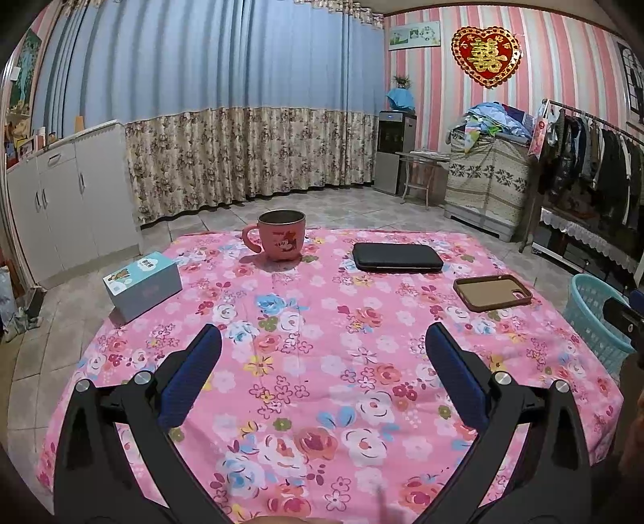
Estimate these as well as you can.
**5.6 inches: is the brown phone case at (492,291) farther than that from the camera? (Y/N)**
Y

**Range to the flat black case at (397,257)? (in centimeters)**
roughly 40.9 centimeters

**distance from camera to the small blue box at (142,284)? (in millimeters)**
roughly 268 millimeters

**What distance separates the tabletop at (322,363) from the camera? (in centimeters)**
roughly 23.2 centimeters

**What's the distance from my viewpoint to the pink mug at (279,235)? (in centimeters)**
roughly 38.1 centimeters

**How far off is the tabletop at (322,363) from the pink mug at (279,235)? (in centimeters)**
roughly 21.4 centimeters

